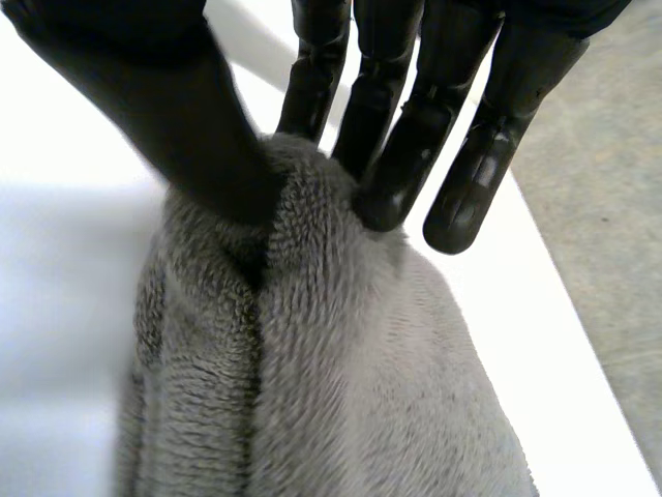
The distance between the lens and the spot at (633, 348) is 54.1 cm.
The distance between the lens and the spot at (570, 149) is 61.7 cm.
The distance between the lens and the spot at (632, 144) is 56.7 cm.
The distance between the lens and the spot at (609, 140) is 58.5 cm.
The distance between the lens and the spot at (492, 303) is 52.5 cm.
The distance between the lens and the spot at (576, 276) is 59.4 cm.
